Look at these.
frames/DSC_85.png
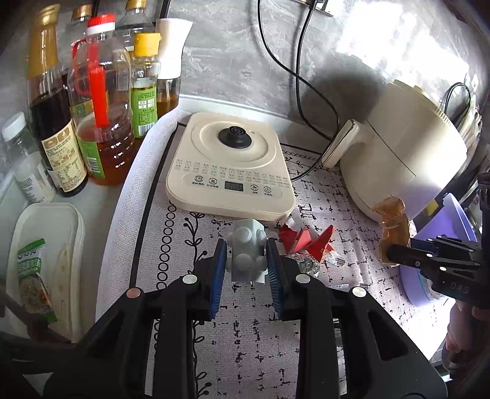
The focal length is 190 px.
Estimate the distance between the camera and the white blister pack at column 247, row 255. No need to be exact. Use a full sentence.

The white blister pack at column 247, row 255 is at a depth of 111 millimetres.

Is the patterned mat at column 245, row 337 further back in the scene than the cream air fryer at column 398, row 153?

No.

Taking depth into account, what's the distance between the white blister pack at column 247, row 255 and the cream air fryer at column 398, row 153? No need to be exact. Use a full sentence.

The segment joining the white blister pack at column 247, row 255 and the cream air fryer at column 398, row 153 has a length of 290 millimetres.

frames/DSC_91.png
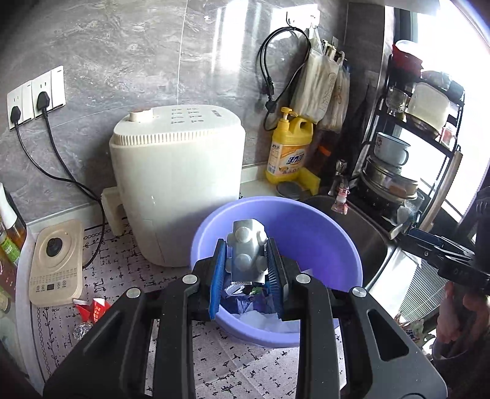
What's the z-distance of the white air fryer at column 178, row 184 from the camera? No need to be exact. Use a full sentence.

Measured from the camera, the white air fryer at column 178, row 184 is 224 millimetres away.

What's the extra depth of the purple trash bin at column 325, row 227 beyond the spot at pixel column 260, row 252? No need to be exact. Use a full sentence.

The difference in camera distance, the purple trash bin at column 325, row 227 minus the spot at pixel column 260, row 252, is 126 millimetres.

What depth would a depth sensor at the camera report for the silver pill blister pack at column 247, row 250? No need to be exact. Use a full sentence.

The depth at the silver pill blister pack at column 247, row 250 is 113 millimetres.

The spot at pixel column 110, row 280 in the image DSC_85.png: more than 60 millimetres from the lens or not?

Yes.

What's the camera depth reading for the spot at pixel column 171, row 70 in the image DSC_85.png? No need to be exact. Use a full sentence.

The spot at pixel column 171, row 70 in the image DSC_85.png sits 227 millimetres from the camera.

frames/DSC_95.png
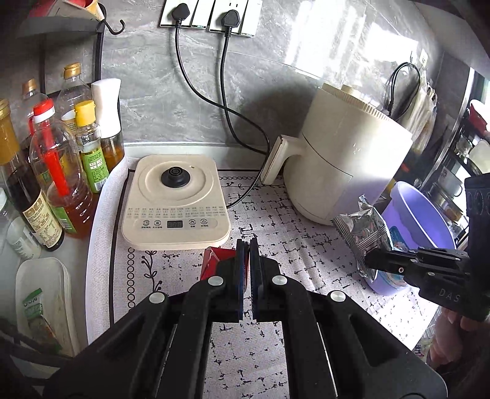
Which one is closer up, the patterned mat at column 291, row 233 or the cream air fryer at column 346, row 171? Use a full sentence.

Of the patterned mat at column 291, row 233 and the cream air fryer at column 346, row 171, the one in front from the camera's view is the cream air fryer.

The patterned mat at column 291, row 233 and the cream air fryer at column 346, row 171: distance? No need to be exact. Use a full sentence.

The actual distance between the patterned mat at column 291, row 233 and the cream air fryer at column 346, row 171 is close to 149 millimetres.

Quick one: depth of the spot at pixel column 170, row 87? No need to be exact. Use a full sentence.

The z-distance from the camera to the spot at pixel column 170, row 87 is 299 millimetres.

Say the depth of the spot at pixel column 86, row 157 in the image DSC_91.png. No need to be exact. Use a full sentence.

From the lens, the spot at pixel column 86, row 157 in the image DSC_91.png is about 300 millimetres away.

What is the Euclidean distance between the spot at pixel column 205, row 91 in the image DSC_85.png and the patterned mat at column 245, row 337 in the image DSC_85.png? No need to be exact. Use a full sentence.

The Euclidean distance from the spot at pixel column 205, row 91 in the image DSC_85.png to the patterned mat at column 245, row 337 in the image DSC_85.png measures 393 millimetres.

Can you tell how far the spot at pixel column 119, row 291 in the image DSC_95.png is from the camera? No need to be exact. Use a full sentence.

Along the camera's viewing axis, the spot at pixel column 119, row 291 in the image DSC_95.png is 189 millimetres out.

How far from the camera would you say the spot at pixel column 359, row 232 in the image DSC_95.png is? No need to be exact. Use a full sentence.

The spot at pixel column 359, row 232 in the image DSC_95.png sits 156 millimetres from the camera.

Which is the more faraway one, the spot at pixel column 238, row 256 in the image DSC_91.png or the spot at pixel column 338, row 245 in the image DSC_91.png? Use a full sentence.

Of the spot at pixel column 238, row 256 in the image DSC_91.png and the spot at pixel column 338, row 245 in the image DSC_91.png, the more remote from the camera is the spot at pixel column 338, row 245 in the image DSC_91.png.

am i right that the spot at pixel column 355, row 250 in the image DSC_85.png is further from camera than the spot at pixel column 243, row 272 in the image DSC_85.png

Yes.

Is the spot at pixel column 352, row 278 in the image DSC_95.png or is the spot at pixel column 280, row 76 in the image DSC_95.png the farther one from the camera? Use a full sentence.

As for the spot at pixel column 352, row 278 in the image DSC_95.png and the spot at pixel column 280, row 76 in the image DSC_95.png, the farther away is the spot at pixel column 280, row 76 in the image DSC_95.png.

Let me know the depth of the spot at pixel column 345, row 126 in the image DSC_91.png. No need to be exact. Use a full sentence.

The estimated depth of the spot at pixel column 345, row 126 in the image DSC_91.png from the camera is 571 millimetres.

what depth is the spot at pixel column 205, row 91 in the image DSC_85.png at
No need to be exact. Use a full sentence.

The distance between the lens and the spot at pixel column 205, row 91 in the image DSC_85.png is 323 millimetres.

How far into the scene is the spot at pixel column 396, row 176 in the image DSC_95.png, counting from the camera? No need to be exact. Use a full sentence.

In camera coordinates, the spot at pixel column 396, row 176 in the image DSC_95.png has a depth of 626 millimetres.

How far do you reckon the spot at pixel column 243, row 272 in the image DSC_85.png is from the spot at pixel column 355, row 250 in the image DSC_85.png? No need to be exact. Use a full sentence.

The segment joining the spot at pixel column 243, row 272 in the image DSC_85.png and the spot at pixel column 355, row 250 in the image DSC_85.png has a length of 235 millimetres.

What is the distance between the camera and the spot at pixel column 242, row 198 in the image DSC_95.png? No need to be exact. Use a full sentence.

The distance from the camera to the spot at pixel column 242, row 198 in the image DSC_95.png comes out to 353 millimetres.

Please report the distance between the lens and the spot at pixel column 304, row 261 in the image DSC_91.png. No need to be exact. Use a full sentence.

The distance from the camera to the spot at pixel column 304, row 261 in the image DSC_91.png is 273 millimetres.

